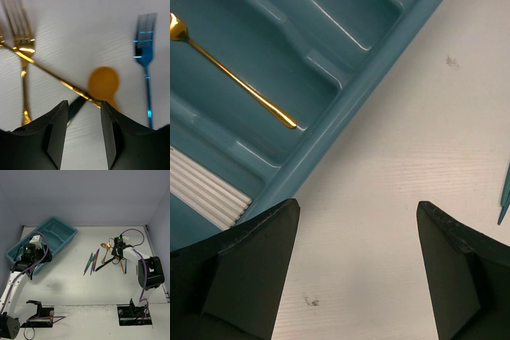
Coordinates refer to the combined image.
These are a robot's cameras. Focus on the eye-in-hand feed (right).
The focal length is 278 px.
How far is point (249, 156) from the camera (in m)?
0.260
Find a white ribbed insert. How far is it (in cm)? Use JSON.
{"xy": [192, 184], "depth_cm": 28.8}
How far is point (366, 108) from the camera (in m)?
0.347
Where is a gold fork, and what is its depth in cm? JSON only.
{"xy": [222, 67], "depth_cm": 29.6}
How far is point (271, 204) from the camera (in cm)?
22.9
